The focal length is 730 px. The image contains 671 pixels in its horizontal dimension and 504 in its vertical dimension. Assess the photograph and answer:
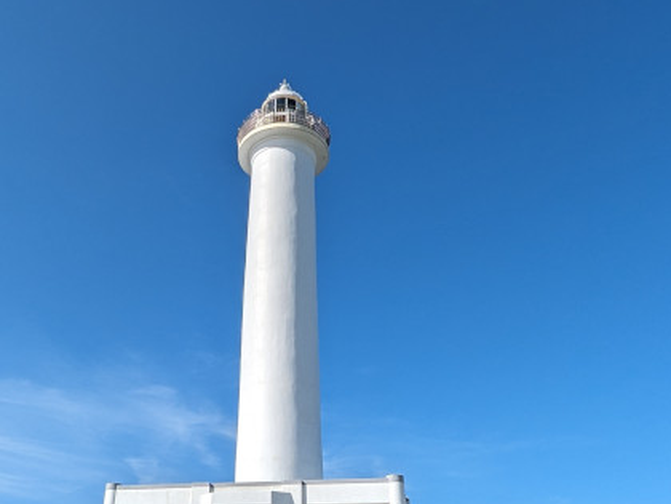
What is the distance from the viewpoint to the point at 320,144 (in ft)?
113

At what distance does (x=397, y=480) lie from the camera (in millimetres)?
23723

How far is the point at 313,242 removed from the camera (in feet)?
105

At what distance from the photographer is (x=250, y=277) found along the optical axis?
30.9 meters

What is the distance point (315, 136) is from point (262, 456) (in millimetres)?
15041

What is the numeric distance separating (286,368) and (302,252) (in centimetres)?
543

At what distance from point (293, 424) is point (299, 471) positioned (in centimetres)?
173

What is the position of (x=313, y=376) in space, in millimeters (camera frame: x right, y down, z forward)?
(-963, 4999, 28637)

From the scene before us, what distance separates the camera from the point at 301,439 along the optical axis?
26931 mm

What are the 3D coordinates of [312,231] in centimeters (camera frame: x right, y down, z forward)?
(-116, -83, 3221)

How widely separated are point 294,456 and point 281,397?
231 cm

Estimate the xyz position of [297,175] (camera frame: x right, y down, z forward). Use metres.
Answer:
(-1.82, -3.34, 32.82)

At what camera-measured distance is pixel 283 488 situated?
24.1 meters

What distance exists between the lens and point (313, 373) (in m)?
28.7

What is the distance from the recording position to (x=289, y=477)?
25987 millimetres

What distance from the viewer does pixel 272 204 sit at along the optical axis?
31.9 m

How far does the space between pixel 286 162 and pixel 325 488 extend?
14.9 metres
